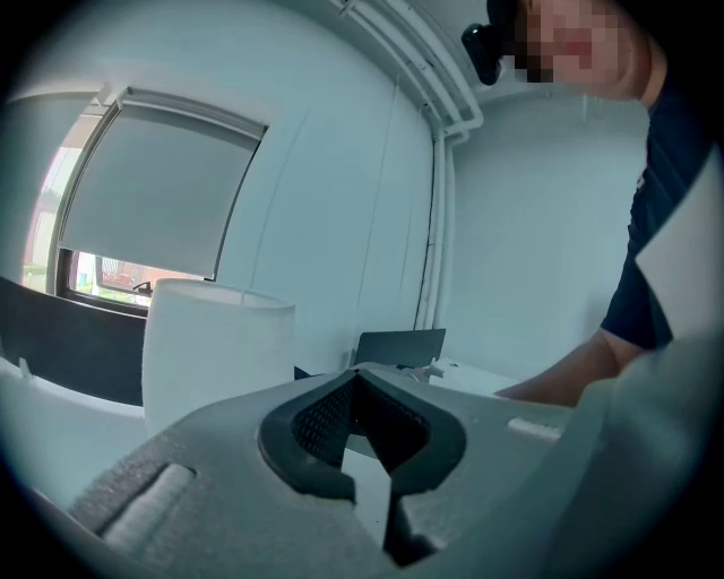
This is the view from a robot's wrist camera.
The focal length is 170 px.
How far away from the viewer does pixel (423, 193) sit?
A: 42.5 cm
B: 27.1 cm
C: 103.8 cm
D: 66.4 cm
C

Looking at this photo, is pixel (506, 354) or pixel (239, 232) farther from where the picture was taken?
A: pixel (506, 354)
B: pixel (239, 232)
A

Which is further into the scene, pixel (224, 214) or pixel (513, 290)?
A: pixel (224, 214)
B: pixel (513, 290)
B

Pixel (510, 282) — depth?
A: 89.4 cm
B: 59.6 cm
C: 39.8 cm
A

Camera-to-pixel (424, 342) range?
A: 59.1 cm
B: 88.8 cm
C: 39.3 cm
B

